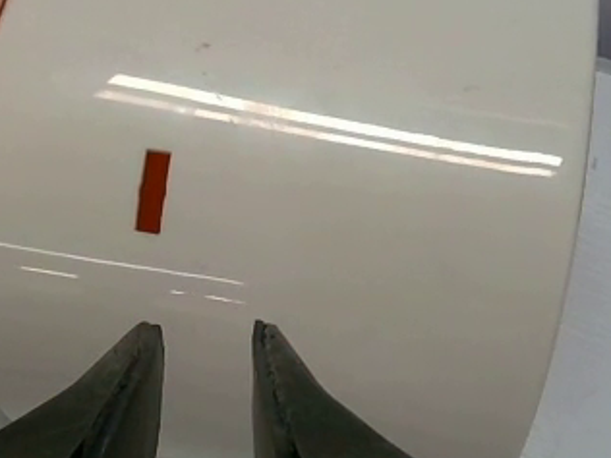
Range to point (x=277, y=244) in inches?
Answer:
7.8
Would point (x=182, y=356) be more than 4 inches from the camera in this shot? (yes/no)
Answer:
Yes.
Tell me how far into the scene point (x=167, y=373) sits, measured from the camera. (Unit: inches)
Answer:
8.5
